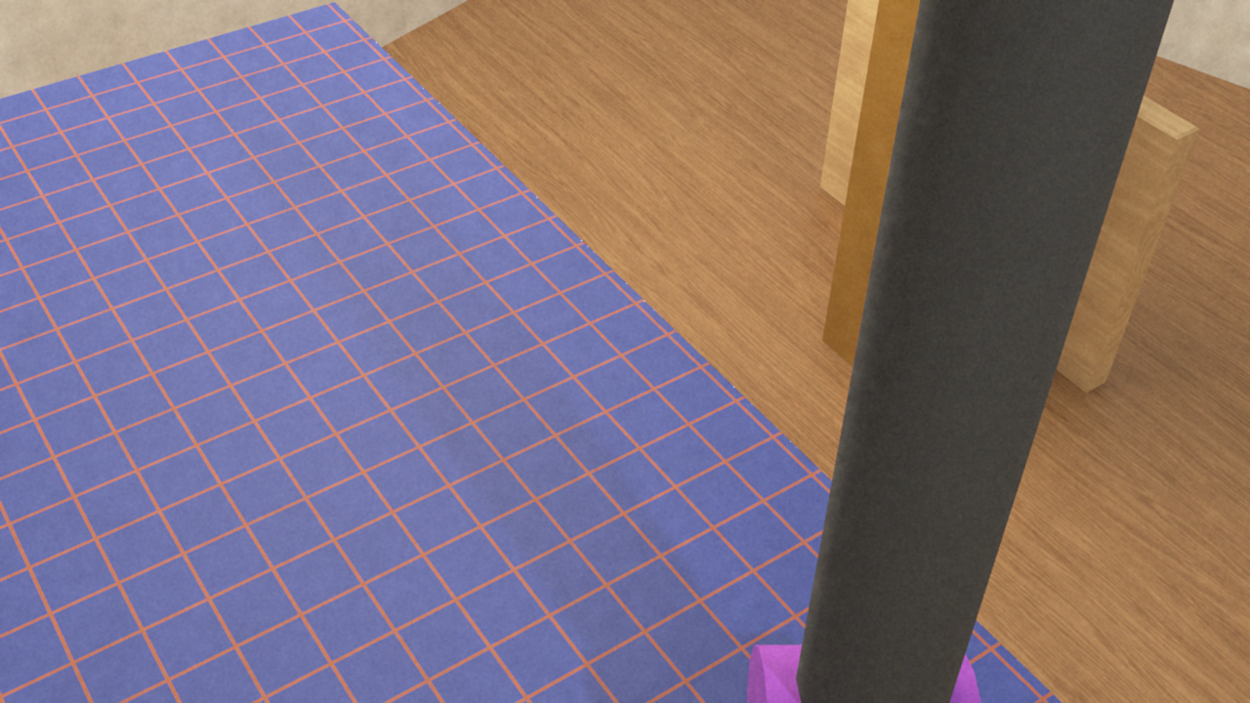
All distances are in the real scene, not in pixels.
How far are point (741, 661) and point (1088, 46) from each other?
527 mm

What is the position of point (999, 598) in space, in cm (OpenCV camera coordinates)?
(53.9, 35.5, 196.9)

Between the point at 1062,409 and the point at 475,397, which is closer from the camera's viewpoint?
the point at 475,397

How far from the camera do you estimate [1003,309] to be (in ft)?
1.338

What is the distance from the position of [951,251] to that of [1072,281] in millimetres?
42

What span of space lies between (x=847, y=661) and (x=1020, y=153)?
0.801ft

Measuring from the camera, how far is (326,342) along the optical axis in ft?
3.266

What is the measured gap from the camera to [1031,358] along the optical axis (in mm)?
426

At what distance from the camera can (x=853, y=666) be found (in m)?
0.540

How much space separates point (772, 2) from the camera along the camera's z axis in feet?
10.543

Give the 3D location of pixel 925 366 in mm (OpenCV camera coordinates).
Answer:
(95, 5, 431)

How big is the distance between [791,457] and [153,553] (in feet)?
1.364

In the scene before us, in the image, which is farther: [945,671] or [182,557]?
[182,557]

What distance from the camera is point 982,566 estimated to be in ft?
1.644

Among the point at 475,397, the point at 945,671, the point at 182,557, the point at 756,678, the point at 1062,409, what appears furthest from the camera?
the point at 1062,409

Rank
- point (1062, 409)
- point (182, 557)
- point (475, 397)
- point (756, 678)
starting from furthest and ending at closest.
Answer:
1. point (1062, 409)
2. point (475, 397)
3. point (182, 557)
4. point (756, 678)

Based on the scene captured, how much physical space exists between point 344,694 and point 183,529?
0.168 meters

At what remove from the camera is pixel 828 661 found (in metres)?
0.551

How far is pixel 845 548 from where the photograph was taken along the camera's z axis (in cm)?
50.8

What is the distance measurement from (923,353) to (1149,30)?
12.0 cm

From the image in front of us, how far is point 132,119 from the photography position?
47.13 inches

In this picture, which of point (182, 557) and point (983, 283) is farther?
point (182, 557)

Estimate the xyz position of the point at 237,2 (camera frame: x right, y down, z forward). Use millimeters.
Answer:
(-750, -676, 2650)
